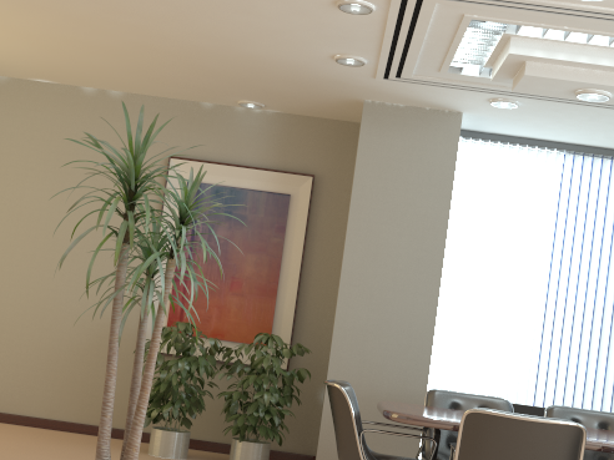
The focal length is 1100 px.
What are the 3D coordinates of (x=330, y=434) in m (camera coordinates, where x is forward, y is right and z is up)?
(8.59, 0.18, -1.61)

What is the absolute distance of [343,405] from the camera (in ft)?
21.4

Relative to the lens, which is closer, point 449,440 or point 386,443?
point 449,440

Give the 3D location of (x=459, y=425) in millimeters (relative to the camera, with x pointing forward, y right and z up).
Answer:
(5783, 808, -1036)

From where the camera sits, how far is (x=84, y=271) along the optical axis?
31.8ft

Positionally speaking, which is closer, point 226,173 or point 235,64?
point 235,64

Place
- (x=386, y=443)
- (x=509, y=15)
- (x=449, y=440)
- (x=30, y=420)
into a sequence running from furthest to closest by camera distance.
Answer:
1. (x=30, y=420)
2. (x=386, y=443)
3. (x=449, y=440)
4. (x=509, y=15)

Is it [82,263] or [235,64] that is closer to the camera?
[235,64]

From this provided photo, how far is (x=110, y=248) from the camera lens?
382 inches

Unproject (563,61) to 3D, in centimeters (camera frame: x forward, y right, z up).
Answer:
(664, 153, 101)

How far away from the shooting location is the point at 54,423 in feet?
31.3

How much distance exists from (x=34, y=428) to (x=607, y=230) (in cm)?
524

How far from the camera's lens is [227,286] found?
9610mm

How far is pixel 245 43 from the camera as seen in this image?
7.60 m

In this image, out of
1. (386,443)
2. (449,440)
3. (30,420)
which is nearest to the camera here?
(449,440)

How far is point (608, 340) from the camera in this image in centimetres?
940

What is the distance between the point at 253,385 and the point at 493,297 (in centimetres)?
226

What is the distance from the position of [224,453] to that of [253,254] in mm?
1746

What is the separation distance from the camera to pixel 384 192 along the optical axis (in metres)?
8.77

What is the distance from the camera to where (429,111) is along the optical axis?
883 cm

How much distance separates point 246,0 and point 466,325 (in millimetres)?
3983

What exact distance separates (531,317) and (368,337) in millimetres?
1625

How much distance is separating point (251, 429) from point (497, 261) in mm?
2590
